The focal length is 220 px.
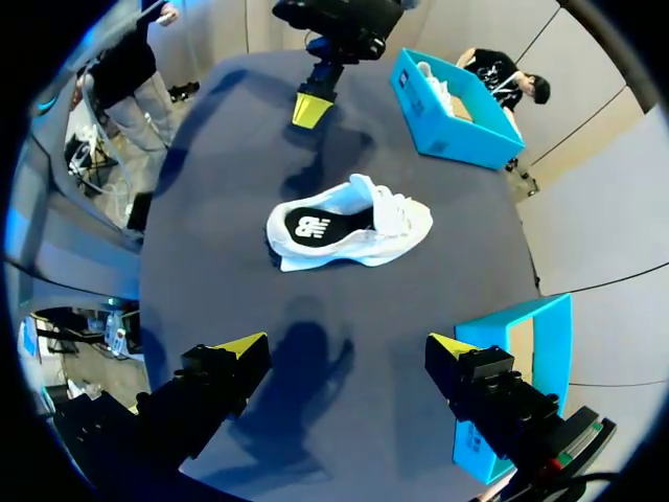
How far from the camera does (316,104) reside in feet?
0.584

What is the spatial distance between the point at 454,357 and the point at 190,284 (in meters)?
0.413

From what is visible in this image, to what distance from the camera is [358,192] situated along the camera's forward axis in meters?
0.309

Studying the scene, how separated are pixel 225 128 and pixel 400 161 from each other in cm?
44.1

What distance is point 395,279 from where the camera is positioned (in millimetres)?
395

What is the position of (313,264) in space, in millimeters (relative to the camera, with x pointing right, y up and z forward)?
(-58, -11, 361)

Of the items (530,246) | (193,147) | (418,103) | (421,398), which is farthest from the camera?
(530,246)

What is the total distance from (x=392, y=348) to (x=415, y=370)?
6.8 centimetres

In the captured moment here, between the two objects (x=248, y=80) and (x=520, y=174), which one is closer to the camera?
(x=248, y=80)

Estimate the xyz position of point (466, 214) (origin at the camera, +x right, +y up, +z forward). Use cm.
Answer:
(28.2, 10.1, 46.5)

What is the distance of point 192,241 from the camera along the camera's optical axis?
0.344 m

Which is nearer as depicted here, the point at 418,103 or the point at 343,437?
the point at 343,437

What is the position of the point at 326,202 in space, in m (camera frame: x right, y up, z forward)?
(-0.033, 0.082, 0.322)

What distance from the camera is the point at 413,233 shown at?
1.178 ft

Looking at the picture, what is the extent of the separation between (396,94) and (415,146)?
0.769ft

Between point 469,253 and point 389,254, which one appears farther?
point 469,253

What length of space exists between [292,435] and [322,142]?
59.8cm

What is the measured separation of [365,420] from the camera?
32.1 cm

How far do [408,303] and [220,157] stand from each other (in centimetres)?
50.1

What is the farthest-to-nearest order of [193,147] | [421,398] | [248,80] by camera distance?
[248,80] → [193,147] → [421,398]

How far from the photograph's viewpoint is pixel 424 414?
1.114 ft

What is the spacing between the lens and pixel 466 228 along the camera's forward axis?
1.493 feet

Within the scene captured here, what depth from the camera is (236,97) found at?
1.462 feet
